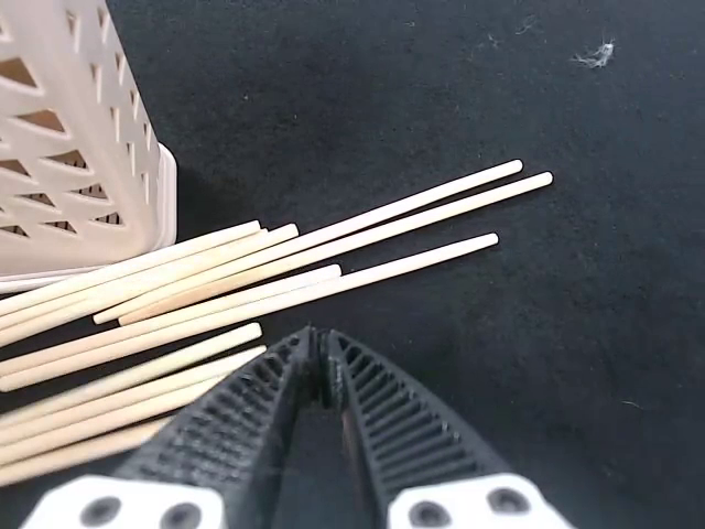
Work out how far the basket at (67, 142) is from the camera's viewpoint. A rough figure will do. 6 inches
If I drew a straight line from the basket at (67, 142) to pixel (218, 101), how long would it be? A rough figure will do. 4 inches
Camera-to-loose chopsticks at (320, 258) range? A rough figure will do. 8 inches
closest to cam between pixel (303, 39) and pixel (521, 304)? Pixel (521, 304)
